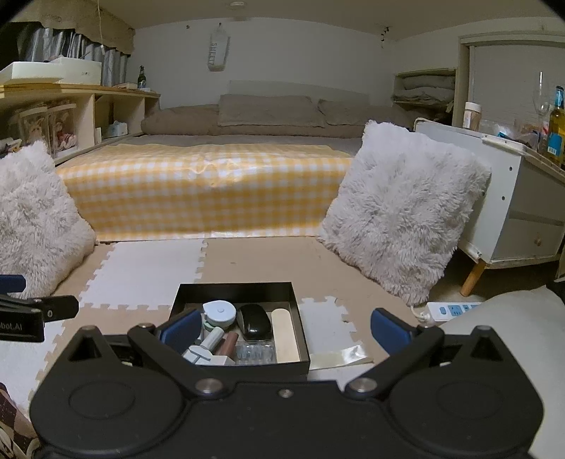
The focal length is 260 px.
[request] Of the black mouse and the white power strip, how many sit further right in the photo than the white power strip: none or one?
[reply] none
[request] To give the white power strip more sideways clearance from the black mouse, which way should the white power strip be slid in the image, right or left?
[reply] right
